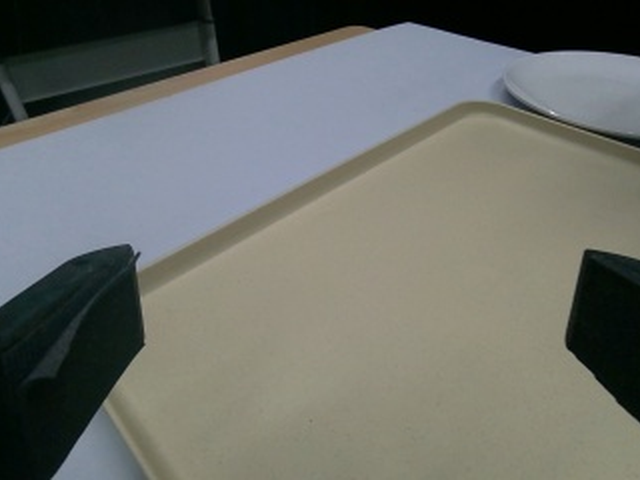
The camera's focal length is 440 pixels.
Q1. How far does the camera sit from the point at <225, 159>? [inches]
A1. 13.6 inches

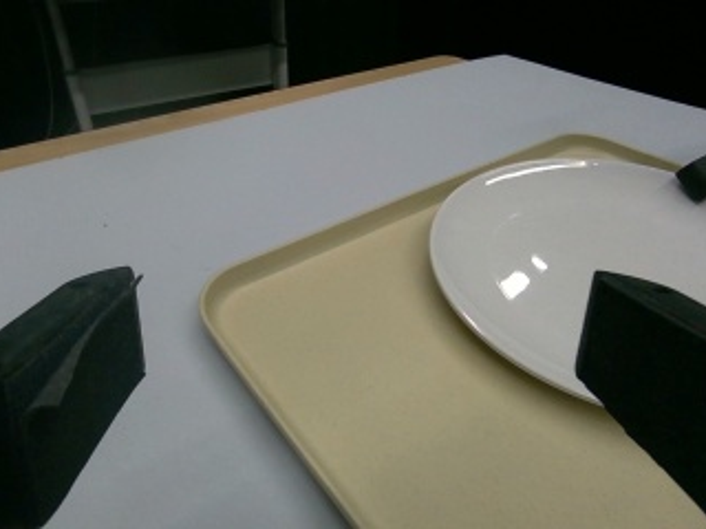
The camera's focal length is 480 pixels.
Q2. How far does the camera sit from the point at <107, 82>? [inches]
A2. 62.7 inches

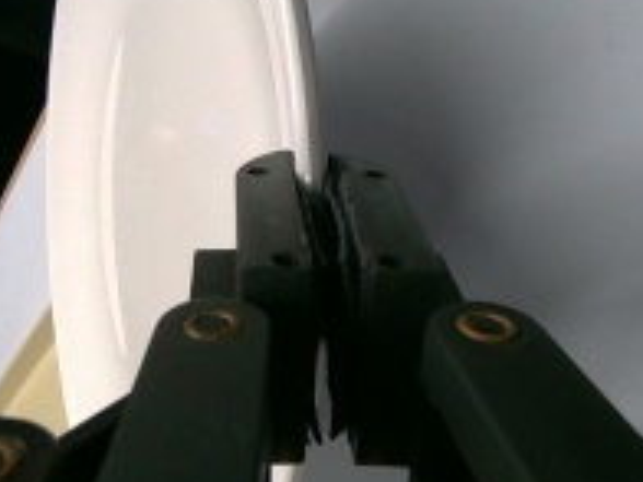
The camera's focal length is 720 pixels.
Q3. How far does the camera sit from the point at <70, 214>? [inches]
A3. 9.9 inches

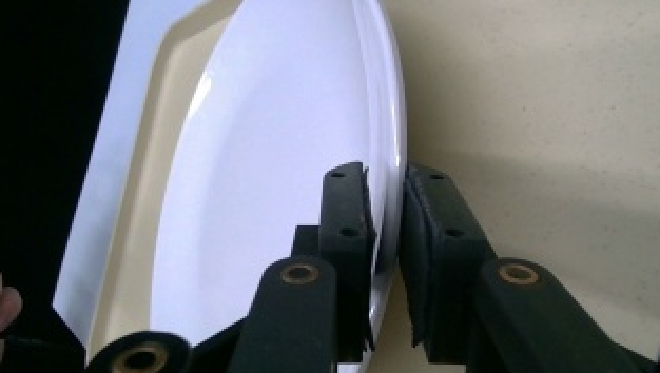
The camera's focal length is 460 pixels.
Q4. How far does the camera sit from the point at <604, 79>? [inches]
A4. 4.0 inches

